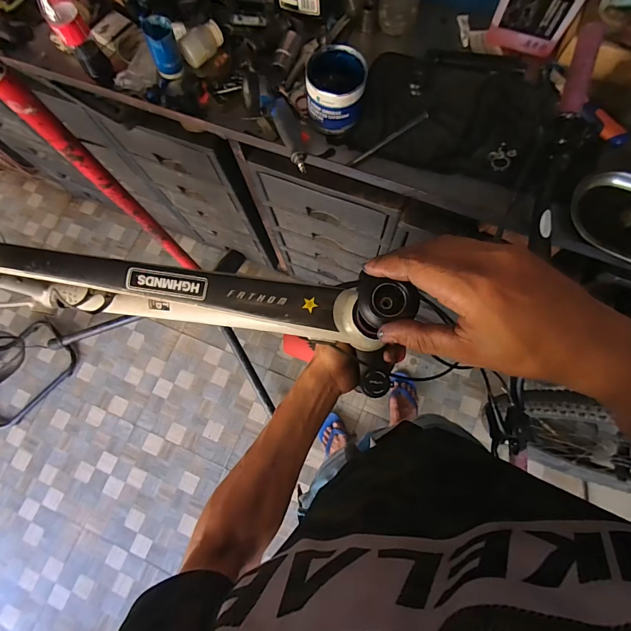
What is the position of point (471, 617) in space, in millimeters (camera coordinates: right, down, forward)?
(74, 143, 173)

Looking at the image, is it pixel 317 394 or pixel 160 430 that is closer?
pixel 317 394

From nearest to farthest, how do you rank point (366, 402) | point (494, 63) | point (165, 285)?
point (165, 285) → point (494, 63) → point (366, 402)

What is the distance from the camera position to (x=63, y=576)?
1.289 meters

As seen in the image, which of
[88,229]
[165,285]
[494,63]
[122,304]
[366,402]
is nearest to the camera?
[165,285]

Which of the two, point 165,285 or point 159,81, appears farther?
point 159,81

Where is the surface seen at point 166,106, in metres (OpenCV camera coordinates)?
(-0.286, -0.402, 0.701)

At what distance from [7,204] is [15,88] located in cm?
152.9

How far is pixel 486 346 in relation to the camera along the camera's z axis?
0.228 m

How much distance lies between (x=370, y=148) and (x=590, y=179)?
0.373 metres

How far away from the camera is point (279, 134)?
65.5cm

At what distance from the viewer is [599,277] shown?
72.0 centimetres

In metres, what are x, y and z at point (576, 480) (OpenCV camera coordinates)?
(0.892, 0.563, 1.248)

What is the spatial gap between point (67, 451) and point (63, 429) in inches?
3.40

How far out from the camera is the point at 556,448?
1.216 metres

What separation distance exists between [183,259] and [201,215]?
0.775 feet

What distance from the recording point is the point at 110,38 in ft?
2.413

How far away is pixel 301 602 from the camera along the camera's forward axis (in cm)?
21.5

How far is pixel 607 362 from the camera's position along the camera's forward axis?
0.219 m

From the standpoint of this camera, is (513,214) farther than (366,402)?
No

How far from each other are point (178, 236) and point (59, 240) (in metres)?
0.519

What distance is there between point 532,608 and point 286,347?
475 mm

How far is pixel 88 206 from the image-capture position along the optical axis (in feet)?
5.391
